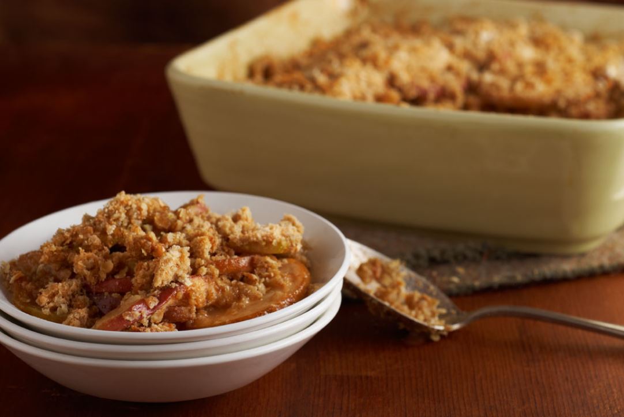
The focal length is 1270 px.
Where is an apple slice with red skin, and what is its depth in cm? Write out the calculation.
Position in the image: (262, 304)
Endpoints: (187, 328), (309, 277)
Size in the image = √((309 - 187)² + (328 - 277)²) = 132 px
Real size ≈ 5.5 cm
Distance from the camera = focal length · real size / size in the image = 1270 · 5.5 / 132 = 52.9 cm
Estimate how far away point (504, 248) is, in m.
0.700
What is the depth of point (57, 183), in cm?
78.5
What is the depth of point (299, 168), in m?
0.709
